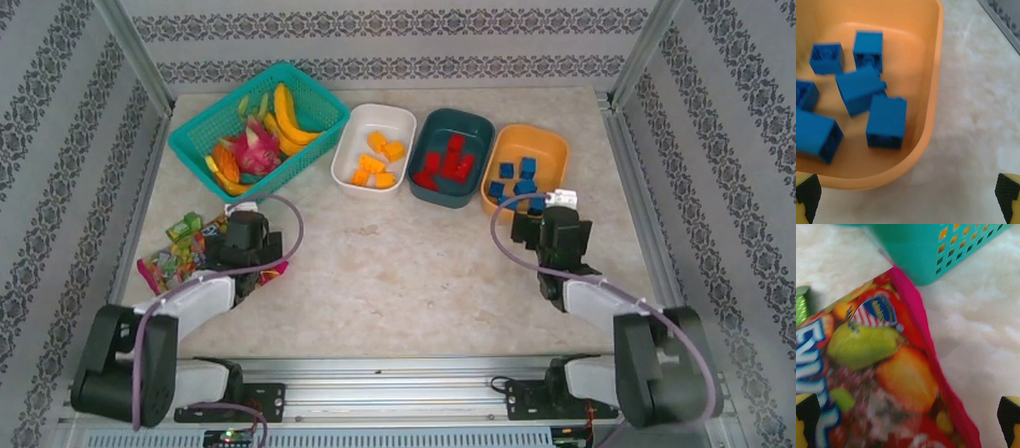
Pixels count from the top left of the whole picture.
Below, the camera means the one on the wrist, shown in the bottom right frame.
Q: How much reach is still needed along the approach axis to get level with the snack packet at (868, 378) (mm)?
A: The snack packet at (868, 378) is 11 mm ahead.
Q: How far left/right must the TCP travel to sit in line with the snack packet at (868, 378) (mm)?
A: Estimate: 22 mm to the left.
